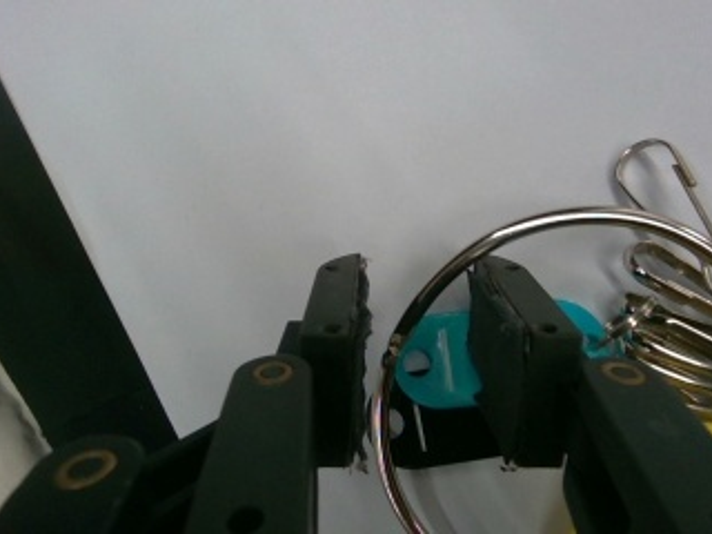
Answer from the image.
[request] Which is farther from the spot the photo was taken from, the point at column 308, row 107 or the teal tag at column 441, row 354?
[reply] From the camera's viewpoint, the farther of the point at column 308, row 107 and the teal tag at column 441, row 354 is the point at column 308, row 107.
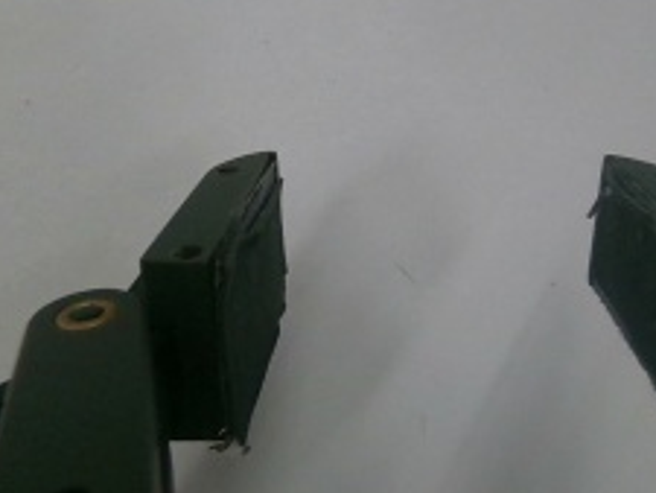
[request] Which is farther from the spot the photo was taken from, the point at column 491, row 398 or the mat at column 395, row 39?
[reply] From the camera's viewpoint, the farther of the point at column 491, row 398 and the mat at column 395, row 39 is the mat at column 395, row 39.
